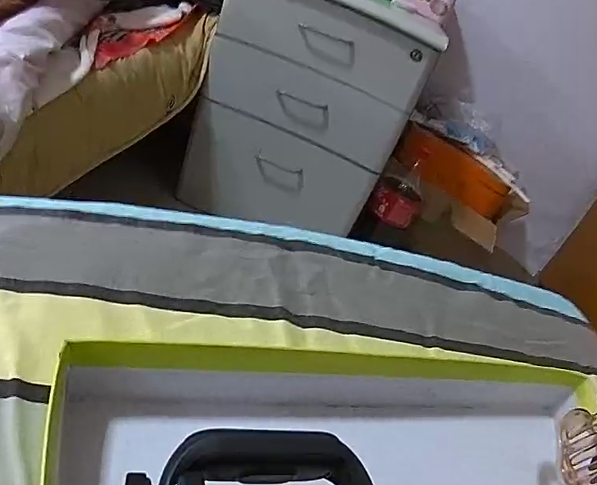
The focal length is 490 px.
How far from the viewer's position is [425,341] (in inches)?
9.92

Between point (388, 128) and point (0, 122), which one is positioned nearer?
point (0, 122)

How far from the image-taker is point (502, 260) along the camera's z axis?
1420mm

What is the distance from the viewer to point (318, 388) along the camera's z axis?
17.9cm

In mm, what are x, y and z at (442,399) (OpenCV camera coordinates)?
(69, 67, 210)

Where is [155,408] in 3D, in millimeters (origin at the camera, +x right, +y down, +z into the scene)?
(-49, 57, 156)

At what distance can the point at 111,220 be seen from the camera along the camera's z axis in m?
0.227

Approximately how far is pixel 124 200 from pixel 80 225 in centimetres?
81.0

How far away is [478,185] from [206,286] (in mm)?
1035

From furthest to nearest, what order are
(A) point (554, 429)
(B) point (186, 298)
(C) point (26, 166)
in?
(C) point (26, 166) > (A) point (554, 429) > (B) point (186, 298)

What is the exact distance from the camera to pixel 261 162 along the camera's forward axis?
981 millimetres

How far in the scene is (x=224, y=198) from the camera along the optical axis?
1.043 metres

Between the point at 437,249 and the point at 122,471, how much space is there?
1128 millimetres

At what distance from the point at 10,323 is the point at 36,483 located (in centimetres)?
6.8

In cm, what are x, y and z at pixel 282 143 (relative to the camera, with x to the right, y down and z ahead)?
(-2.5, -19.4, 95.0)

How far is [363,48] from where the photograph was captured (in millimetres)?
816

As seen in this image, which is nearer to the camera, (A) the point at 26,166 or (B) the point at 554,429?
(B) the point at 554,429

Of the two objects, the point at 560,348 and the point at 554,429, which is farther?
the point at 560,348

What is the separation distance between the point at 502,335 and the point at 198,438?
0.236m

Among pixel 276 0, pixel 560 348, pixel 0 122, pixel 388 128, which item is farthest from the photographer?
pixel 388 128

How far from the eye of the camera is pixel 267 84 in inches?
35.03

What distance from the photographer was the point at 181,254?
0.225 m

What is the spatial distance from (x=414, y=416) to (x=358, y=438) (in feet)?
0.116
